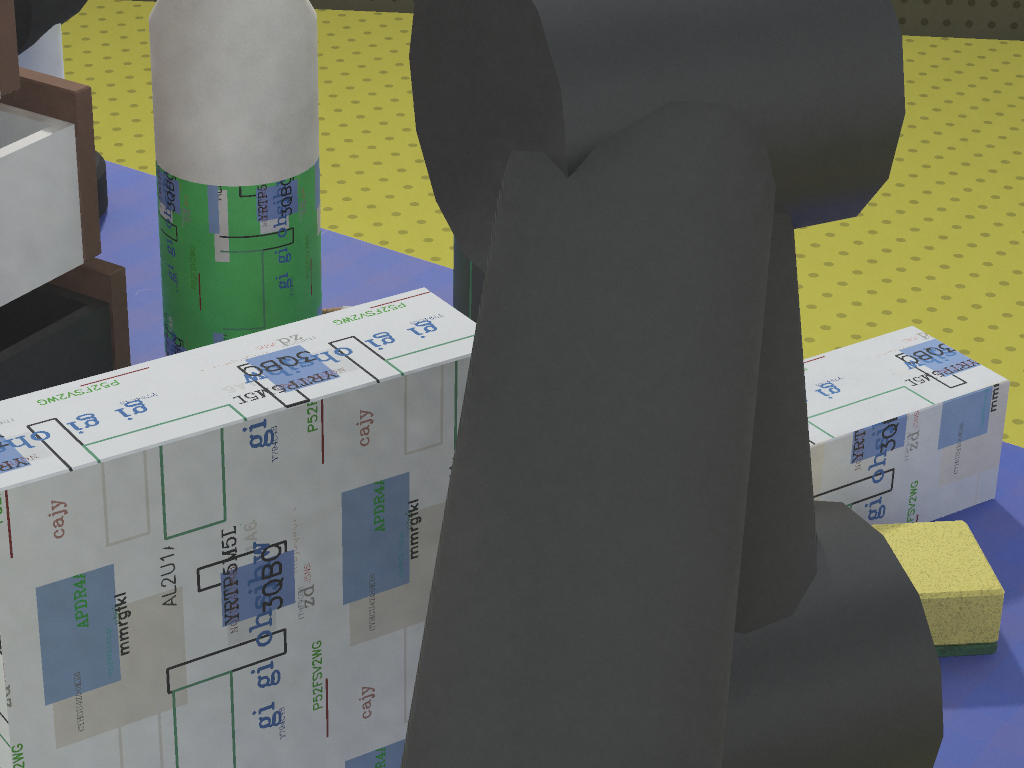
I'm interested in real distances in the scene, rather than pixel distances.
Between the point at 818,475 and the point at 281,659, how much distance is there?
437mm

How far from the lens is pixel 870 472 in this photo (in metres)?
1.263

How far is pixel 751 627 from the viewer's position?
78.2cm

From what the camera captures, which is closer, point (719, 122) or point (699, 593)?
point (699, 593)

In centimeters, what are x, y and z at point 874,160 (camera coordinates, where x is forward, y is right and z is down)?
(76.7, 11.2, -6.9)

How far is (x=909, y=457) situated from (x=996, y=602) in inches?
4.61

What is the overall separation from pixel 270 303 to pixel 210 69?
0.137m

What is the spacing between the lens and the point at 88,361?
4.323 feet

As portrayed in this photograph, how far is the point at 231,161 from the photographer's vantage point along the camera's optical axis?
1.287 meters

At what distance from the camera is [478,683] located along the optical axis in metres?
0.625

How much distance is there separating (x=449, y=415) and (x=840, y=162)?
7.34 inches

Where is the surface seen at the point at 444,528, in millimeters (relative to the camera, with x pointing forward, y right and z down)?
(680, -19, 40)

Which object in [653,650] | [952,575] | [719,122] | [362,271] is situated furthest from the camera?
[362,271]

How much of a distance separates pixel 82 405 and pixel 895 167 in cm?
295.7

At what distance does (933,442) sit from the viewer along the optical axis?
1282mm

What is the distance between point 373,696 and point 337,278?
2.214 ft

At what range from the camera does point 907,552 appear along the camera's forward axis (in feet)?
3.972

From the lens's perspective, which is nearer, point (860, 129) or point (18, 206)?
point (860, 129)

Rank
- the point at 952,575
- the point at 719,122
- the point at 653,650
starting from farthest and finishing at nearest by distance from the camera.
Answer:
the point at 952,575, the point at 719,122, the point at 653,650

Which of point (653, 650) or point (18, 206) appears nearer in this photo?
point (653, 650)

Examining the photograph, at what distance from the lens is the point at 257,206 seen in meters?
1.302

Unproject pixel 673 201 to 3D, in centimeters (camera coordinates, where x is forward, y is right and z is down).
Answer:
(70.4, 4.6, -5.2)

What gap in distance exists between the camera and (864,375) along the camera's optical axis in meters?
1.298
